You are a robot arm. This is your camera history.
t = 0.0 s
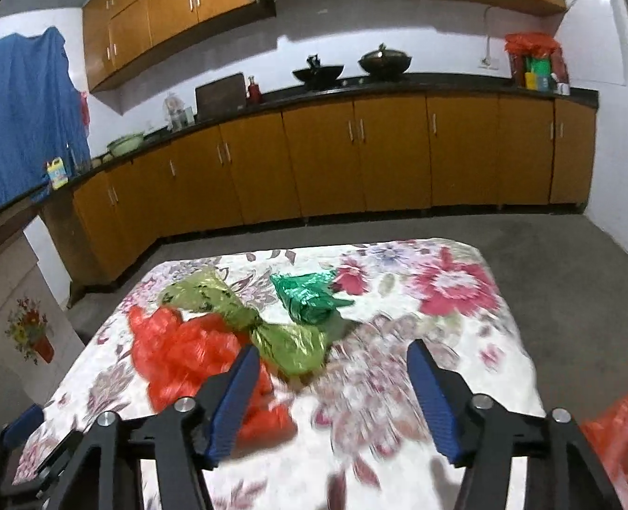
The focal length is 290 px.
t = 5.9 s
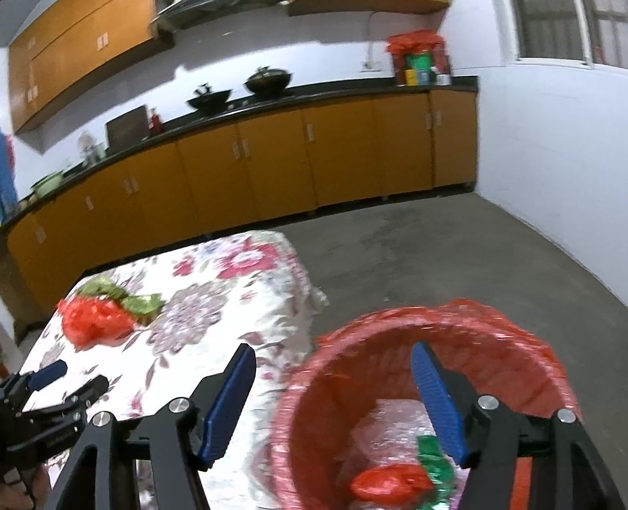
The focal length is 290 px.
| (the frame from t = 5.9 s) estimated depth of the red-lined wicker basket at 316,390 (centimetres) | 25 |
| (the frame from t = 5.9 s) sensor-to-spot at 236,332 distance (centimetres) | 32 |
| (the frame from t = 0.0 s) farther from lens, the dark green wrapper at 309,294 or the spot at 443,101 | spot at 443,101 |
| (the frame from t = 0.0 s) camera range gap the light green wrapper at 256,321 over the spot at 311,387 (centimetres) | 4 |
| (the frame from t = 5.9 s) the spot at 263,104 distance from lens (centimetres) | 147 |
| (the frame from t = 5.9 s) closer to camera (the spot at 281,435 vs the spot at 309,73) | spot at 281,435 |
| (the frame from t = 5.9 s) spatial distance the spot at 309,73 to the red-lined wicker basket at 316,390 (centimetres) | 216 |
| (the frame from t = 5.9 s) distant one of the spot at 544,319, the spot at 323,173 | spot at 323,173 |
